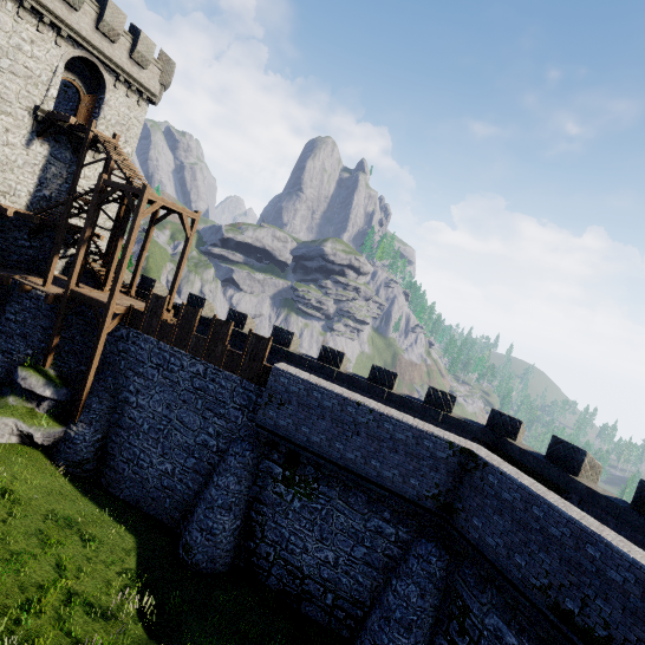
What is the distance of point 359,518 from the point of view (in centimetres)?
1516

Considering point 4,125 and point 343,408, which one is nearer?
point 343,408

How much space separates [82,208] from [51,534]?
15837mm

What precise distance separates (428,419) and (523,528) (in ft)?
22.6

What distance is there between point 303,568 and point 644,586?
11.5 m

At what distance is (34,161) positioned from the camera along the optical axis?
21.8 meters

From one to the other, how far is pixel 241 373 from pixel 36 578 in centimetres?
928

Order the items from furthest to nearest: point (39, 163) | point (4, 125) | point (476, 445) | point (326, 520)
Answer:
1. point (39, 163)
2. point (4, 125)
3. point (326, 520)
4. point (476, 445)

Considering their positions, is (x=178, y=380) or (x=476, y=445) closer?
(x=476, y=445)

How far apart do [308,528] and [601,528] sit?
399 inches

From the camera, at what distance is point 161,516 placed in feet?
59.7

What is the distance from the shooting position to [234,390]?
56.2 ft

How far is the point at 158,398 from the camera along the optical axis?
18.5m

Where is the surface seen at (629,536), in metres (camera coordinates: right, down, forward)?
(9.70, 6.78, 12.41)

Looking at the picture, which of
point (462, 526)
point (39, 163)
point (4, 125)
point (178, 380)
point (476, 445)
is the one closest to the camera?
point (462, 526)

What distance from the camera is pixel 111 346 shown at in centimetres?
1952

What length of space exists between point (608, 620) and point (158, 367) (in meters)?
18.0

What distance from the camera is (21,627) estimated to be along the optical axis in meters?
10.4

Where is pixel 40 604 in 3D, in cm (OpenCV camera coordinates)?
(-818, 816, 1115)

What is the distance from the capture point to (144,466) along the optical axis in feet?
61.0

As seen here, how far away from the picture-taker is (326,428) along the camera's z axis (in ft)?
49.8

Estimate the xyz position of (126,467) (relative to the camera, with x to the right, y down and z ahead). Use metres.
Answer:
(-9.75, 7.19, 18.94)

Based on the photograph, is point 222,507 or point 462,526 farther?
point 222,507
